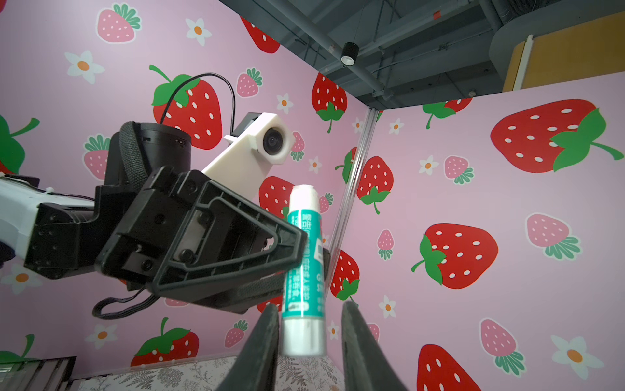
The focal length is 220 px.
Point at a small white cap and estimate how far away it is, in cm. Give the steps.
Pixel: (302, 330)
Edge pixels: (282, 337), (325, 337)
Size in the image = 325 - 282 = 43 px
True size: about 1.8 cm
Depth = focal length * true size / size in the image = 220 * 1.8 / 43 = 9.2 cm
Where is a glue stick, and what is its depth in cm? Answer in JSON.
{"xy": [304, 304], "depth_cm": 9.2}
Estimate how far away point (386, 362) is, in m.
0.07
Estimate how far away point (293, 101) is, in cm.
70.8
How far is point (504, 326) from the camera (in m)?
0.46
